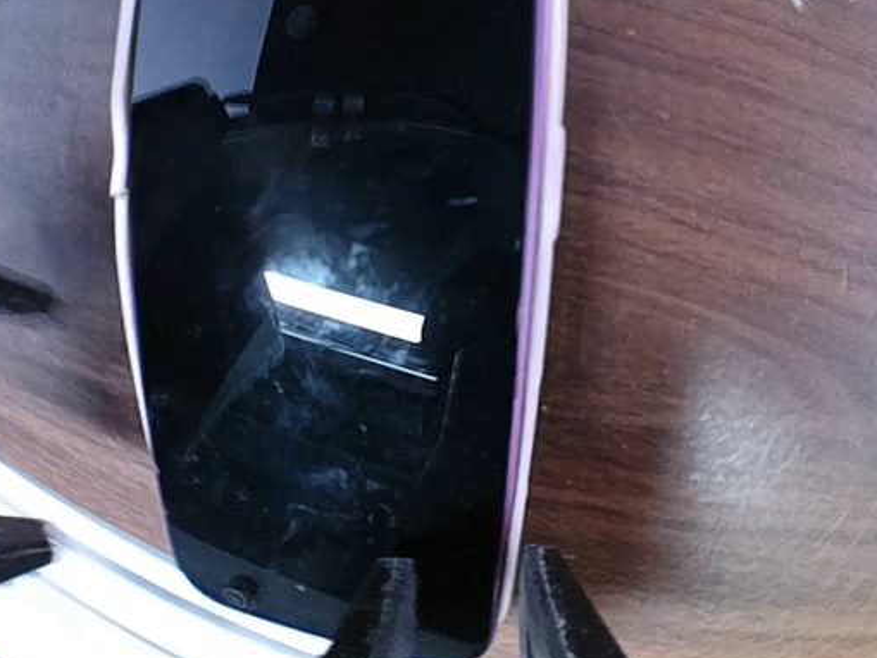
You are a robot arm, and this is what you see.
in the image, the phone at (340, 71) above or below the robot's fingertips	Above
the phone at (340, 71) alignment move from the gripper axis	Left: 1.9cm, up: 8.0cm
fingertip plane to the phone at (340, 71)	2.3cm
